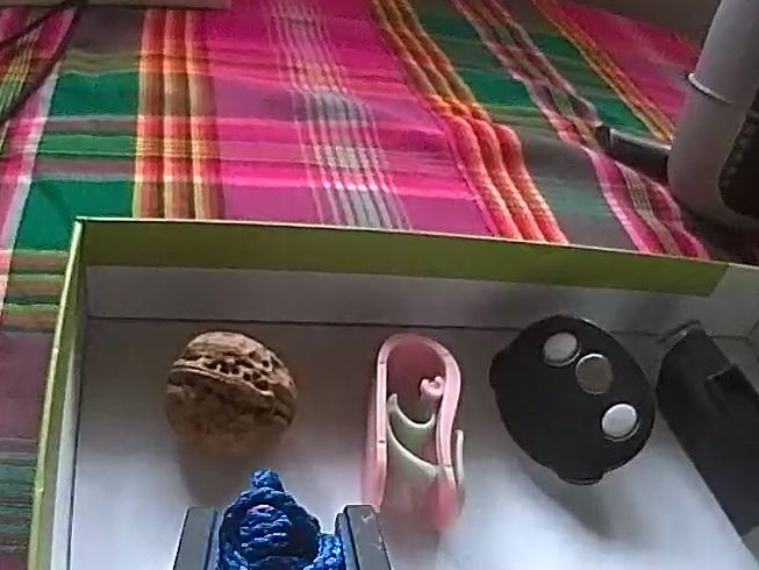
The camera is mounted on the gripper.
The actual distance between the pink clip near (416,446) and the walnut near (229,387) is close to 4.8 centimeters.
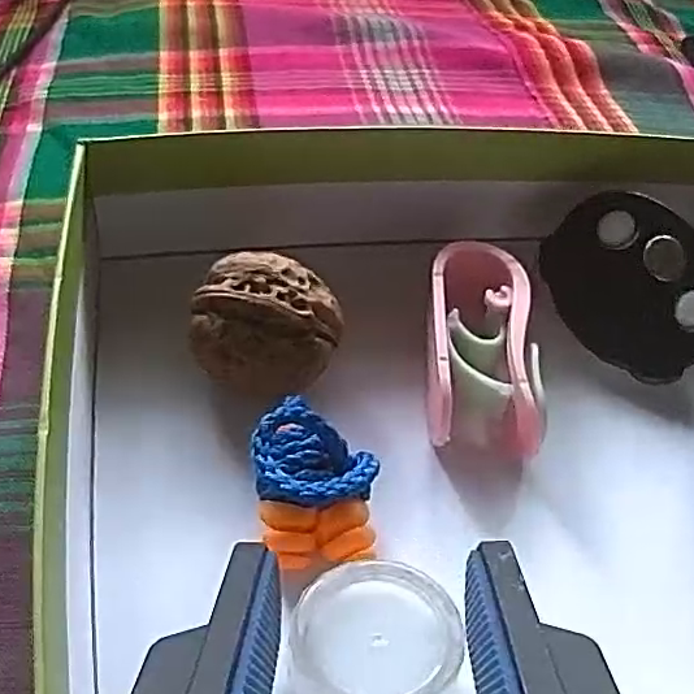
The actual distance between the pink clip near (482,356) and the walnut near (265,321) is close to 4.5 centimeters.
